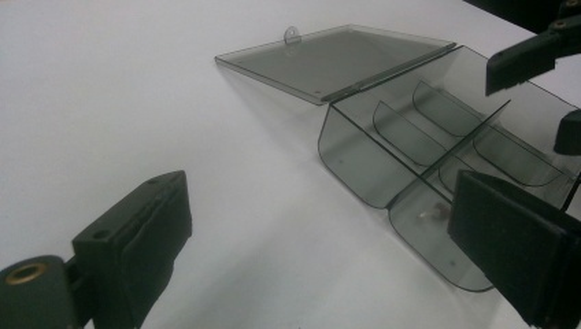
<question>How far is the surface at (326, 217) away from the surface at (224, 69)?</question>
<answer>15.2 cm.</answer>
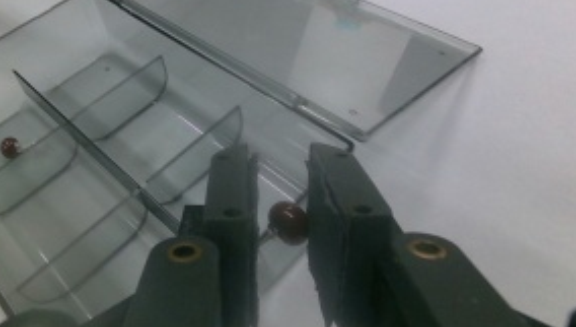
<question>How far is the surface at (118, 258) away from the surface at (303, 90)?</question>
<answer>12.7 cm.</answer>
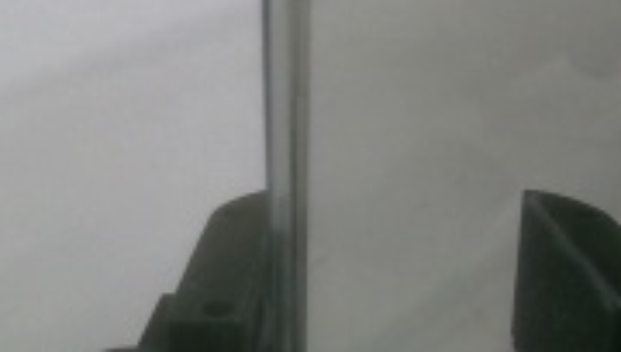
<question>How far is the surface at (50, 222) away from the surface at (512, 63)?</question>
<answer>13.6 cm.</answer>
